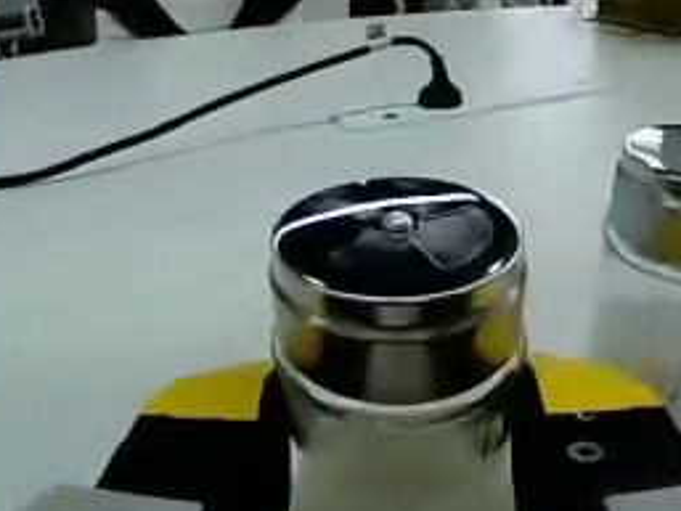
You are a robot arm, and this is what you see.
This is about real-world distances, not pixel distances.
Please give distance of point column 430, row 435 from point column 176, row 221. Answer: Approximately 9.0 inches
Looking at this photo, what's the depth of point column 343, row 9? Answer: Approximately 101.6 inches
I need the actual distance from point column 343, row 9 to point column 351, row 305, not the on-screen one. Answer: Approximately 109.7 inches
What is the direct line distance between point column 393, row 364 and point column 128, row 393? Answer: Approximately 5.2 inches
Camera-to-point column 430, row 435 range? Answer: Approximately 3.5 inches
